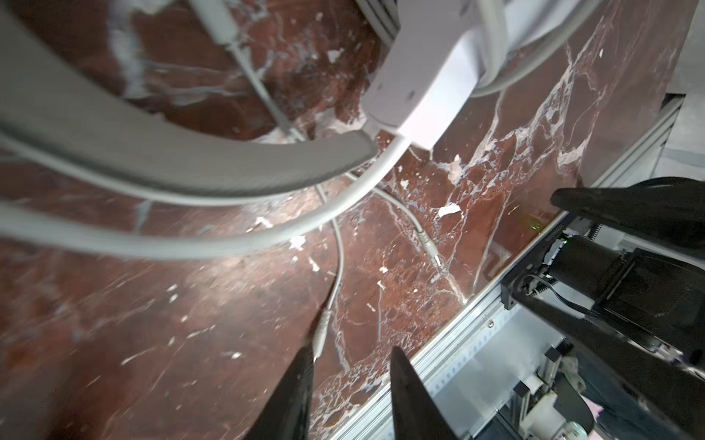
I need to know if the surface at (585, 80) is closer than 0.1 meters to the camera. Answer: nope
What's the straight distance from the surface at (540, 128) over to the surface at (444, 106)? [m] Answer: approx. 0.204 meters
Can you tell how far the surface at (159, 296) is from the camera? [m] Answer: approx. 0.124 meters
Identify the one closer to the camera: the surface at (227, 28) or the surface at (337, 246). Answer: the surface at (227, 28)
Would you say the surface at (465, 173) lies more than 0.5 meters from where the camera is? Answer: nope
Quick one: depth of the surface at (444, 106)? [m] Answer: approx. 0.090 meters
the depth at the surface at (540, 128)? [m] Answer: approx. 0.230 meters
